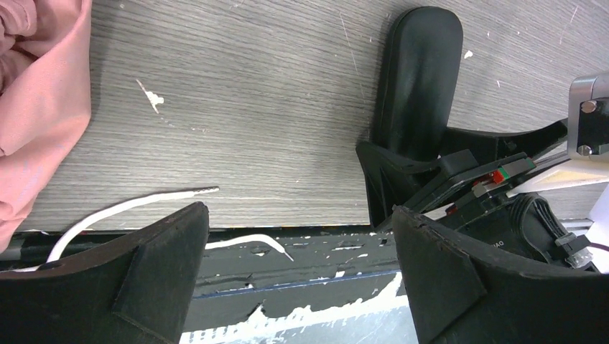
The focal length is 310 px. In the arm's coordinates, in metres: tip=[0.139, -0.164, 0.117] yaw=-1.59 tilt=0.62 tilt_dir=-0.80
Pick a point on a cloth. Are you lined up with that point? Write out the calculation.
Cloth: pixel (45, 82)
Going straight down, the gripper lands at: (237, 143)
Gap right in the image ≈ -0.096 m
Gap up in the image ≈ 0.057 m
Image right, in the arm's axes = (cos(yaw), sin(yaw)) = (cos(-1.59), sin(-1.59)) = (-0.019, -1.000)
Image up, in the arm's axes = (-sin(yaw), cos(yaw)) = (1.000, -0.019)
Move = gap right × image right + gap up × image up = -0.096 × (-0.019, -1.000) + 0.057 × (1.000, -0.019) = (0.059, 0.095) m
New position = tip + move = (0.139, -0.164) + (0.059, 0.095) = (0.198, -0.069) m
Length of the move = √(0.059² + 0.095²) = 0.112 m
Lined up (within 0.02 m)? 0.112 ≥ 0.02, so no
